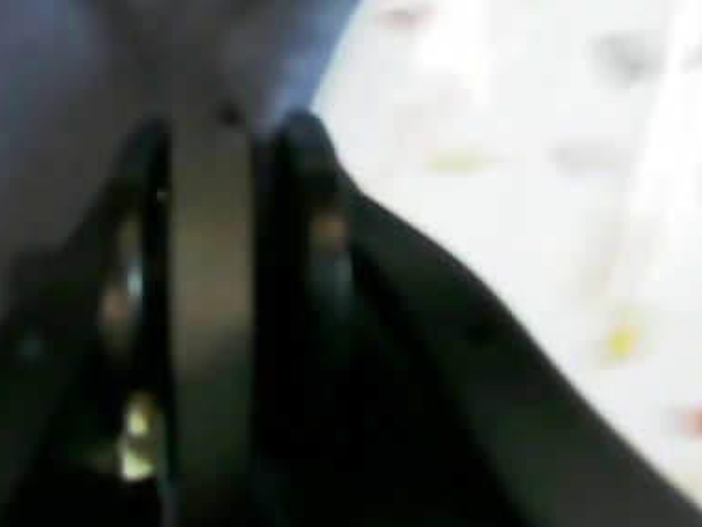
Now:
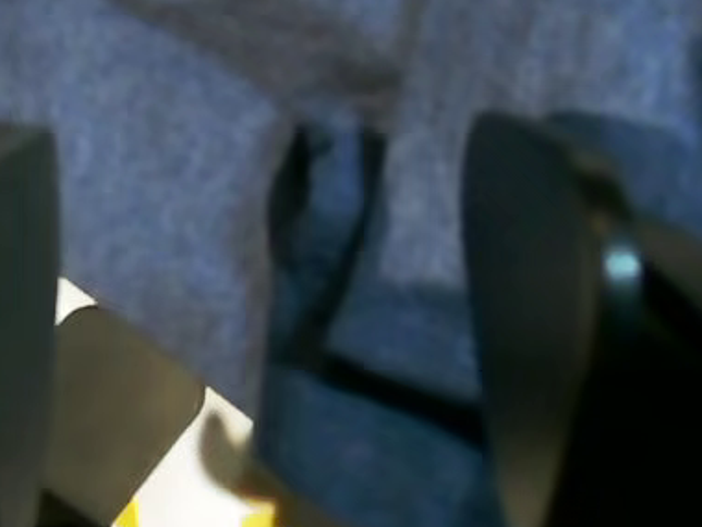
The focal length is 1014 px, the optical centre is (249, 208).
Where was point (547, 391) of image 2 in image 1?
on the gripper
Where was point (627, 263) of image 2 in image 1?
on the gripper
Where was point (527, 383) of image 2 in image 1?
on the gripper
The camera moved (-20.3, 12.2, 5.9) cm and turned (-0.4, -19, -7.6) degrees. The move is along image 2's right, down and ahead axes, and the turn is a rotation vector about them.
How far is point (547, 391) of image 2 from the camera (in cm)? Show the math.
In image 1: it moves with the camera, so can't triangulate
Depth by eye ≈ 8.9 cm
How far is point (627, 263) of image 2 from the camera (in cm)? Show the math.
In image 1: it moves with the camera, so can't triangulate
Depth by eye ≈ 8.0 cm
